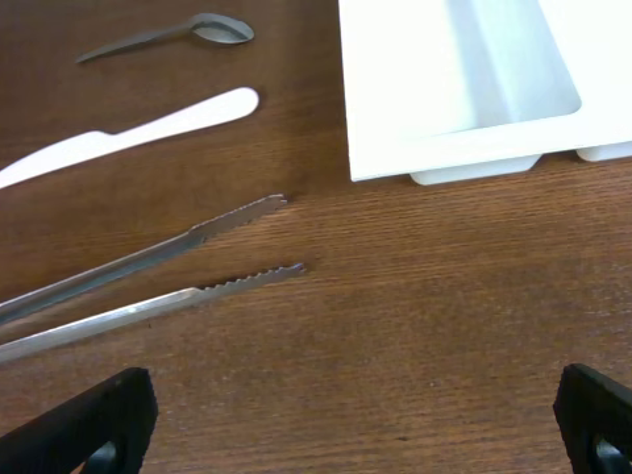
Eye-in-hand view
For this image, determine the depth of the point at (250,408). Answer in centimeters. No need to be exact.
18 cm
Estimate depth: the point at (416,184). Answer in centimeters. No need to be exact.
21 cm
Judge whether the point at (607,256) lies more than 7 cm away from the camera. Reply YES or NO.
YES
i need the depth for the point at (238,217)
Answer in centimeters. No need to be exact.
22 cm
